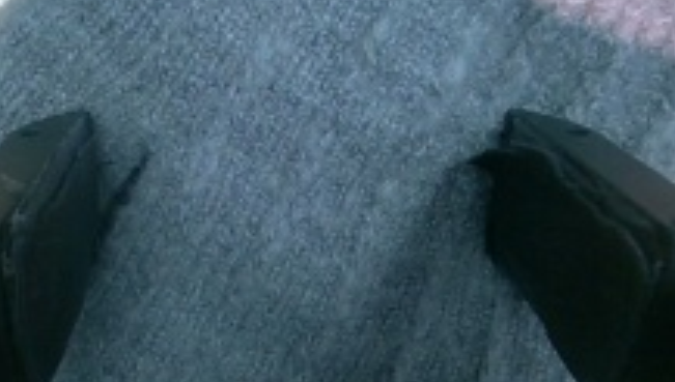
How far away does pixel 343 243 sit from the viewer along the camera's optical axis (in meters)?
0.097

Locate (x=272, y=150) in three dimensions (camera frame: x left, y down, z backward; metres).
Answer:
(0.009, -0.006, -0.095)

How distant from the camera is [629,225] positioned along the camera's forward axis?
0.075 m

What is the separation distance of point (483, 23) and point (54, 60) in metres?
0.061

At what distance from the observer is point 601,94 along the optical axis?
4.09 inches

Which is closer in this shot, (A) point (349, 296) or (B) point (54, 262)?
(B) point (54, 262)

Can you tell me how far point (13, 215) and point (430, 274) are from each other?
0.193 ft

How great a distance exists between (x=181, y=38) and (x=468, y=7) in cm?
4.1

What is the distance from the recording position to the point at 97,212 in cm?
9.1

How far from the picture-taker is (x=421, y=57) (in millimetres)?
98

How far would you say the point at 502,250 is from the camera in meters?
0.099

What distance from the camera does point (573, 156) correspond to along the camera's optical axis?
87 millimetres

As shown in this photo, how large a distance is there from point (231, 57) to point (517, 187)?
4.3cm

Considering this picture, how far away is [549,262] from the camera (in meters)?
0.088

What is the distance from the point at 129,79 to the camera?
92mm

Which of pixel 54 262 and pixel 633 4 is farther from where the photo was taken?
pixel 633 4

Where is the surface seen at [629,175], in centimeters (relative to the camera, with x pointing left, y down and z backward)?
(-3.3, -0.2, -8.2)

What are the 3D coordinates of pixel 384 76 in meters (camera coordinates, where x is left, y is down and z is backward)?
(-0.006, -0.016, -0.097)

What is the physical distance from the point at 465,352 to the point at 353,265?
21mm

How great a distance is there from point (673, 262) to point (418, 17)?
0.154 ft
